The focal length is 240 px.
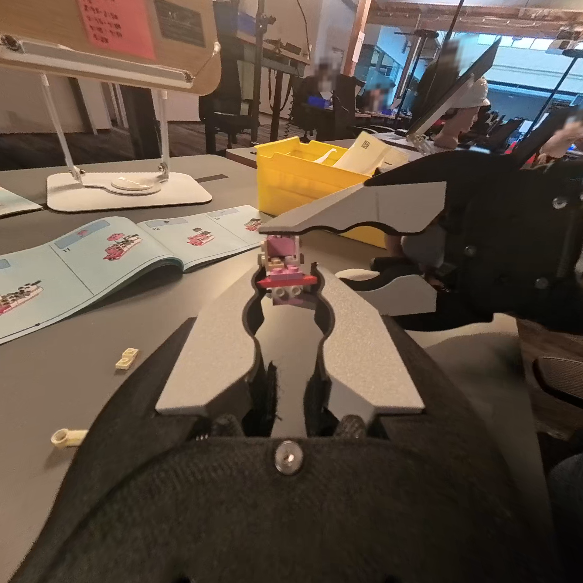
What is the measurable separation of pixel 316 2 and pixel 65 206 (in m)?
6.47

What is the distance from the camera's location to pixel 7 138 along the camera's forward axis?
253.1 centimetres

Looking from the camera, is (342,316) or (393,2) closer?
(342,316)

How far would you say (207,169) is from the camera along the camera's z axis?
0.58 metres

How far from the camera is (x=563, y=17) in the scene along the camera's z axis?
3.68m

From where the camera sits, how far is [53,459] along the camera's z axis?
0.13 meters

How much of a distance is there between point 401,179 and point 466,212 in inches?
1.47

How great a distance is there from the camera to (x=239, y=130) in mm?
2538

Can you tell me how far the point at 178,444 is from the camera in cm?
5.6

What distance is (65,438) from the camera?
0.14 meters

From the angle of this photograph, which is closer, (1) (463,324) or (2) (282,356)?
(1) (463,324)

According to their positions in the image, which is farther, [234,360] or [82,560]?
[234,360]

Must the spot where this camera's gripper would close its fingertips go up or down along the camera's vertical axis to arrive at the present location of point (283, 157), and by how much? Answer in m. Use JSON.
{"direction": "up", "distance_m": 0.185}

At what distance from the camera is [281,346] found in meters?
0.22

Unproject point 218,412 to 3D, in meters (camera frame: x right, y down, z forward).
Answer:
(-0.019, 0.032, 0.064)

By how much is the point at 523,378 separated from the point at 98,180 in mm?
636

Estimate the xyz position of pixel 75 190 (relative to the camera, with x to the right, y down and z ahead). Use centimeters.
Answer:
(-33.4, -15.6, 37.8)

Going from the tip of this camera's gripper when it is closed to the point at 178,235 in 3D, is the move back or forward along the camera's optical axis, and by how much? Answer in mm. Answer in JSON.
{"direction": "forward", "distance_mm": 176}

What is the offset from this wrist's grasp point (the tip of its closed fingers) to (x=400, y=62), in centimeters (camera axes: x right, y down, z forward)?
(222.4, -464.0, 481.8)

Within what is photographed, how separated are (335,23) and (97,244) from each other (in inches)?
268.33

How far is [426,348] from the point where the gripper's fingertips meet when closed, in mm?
182

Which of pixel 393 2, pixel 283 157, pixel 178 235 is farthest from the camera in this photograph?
pixel 393 2

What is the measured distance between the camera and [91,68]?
0.30m

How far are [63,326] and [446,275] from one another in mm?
282

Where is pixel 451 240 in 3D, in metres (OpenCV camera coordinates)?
(0.089, -0.028, 0.136)

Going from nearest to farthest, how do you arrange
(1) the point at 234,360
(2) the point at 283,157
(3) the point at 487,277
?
(1) the point at 234,360 < (3) the point at 487,277 < (2) the point at 283,157

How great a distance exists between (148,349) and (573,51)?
698.2 cm
